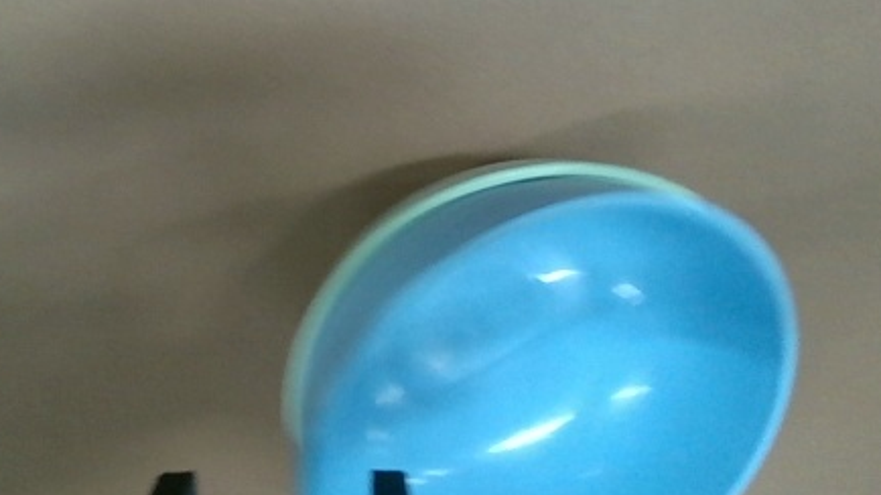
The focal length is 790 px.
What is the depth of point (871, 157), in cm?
24.4
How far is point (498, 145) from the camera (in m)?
0.24
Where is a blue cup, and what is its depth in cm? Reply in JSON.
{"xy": [555, 339], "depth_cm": 24.1}
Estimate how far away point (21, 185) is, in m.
0.24
